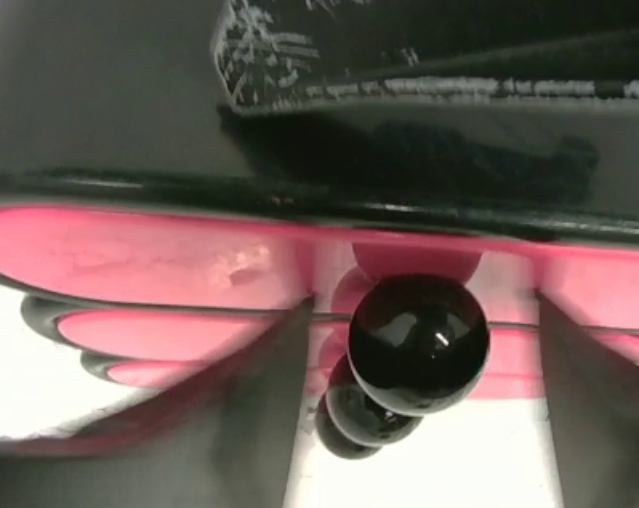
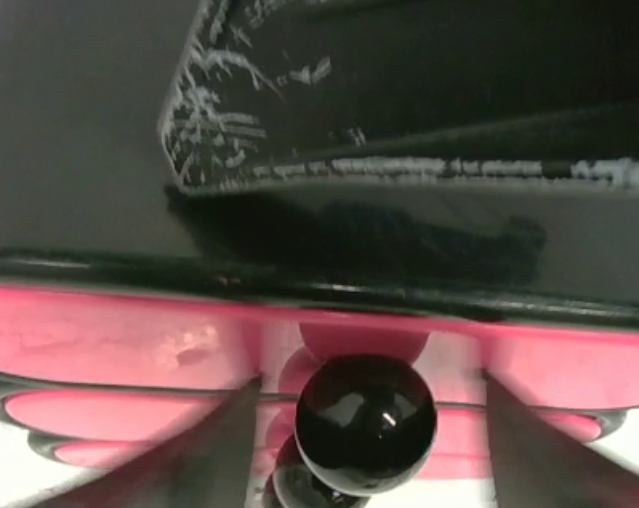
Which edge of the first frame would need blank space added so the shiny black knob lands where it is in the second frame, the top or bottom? top
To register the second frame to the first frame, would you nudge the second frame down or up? up
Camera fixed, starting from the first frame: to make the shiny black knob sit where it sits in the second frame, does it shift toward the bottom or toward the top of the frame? toward the bottom
